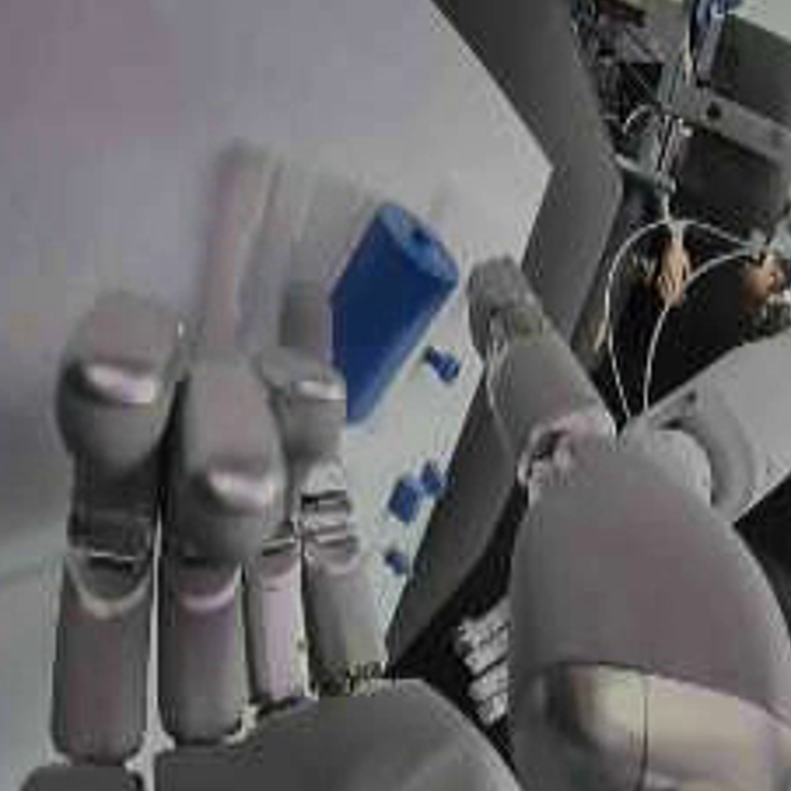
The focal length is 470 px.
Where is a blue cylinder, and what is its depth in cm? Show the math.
Location: (400, 274)
Edges: (337, 288), (419, 342)
Size in the image = √((419 − 337)² + (342 − 288)²) = 98 px
Physical size ≈ 3.3 cm
Distance = focal length × physical size / size in the image = 470 × 3.3 / 98 = 15.8 cm
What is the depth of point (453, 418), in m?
0.362
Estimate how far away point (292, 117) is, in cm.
13.0
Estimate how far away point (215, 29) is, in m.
0.099
